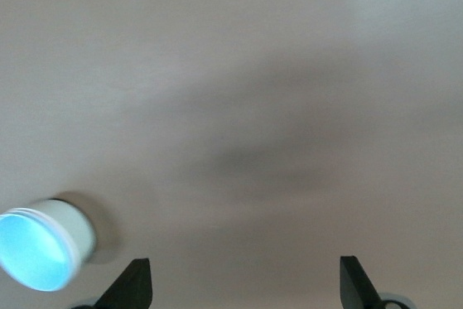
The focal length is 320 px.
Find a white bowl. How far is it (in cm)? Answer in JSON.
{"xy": [77, 232], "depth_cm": 43.6}
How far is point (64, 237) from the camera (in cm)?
41.1
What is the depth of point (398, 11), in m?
0.284
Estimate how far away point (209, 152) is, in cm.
37.9
